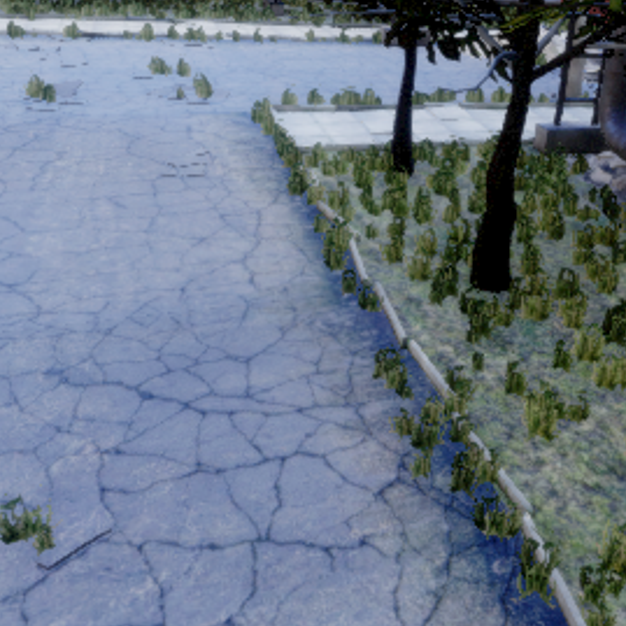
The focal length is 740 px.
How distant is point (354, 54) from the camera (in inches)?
961

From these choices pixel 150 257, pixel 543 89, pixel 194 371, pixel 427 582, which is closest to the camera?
pixel 427 582

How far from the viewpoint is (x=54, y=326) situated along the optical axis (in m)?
9.75

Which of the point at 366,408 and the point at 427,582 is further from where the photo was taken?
the point at 366,408

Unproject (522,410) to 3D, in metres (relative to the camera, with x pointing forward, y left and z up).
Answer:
(8.08, -2.35, -1.07)

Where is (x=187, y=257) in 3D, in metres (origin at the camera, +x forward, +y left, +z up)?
(11.35, 1.70, 0.87)

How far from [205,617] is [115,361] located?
12.1 ft

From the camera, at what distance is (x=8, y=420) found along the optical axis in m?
8.26

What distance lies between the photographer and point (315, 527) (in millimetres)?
6839

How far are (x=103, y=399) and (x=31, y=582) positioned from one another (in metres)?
2.30

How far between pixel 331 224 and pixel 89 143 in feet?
19.8

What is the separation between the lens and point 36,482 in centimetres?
748

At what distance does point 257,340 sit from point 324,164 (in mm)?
5819

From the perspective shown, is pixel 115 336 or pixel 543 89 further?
pixel 543 89

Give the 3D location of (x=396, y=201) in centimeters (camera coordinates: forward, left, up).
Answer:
(1246, -148, 192)

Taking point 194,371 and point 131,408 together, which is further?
point 194,371

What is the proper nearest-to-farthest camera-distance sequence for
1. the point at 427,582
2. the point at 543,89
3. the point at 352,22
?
the point at 427,582
the point at 543,89
the point at 352,22

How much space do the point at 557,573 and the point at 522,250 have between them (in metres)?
6.49

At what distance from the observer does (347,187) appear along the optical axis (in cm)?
1271

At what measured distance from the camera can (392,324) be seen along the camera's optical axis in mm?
9559

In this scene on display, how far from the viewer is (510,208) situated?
988 cm

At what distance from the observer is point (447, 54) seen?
7.98 metres

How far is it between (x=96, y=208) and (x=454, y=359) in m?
6.83
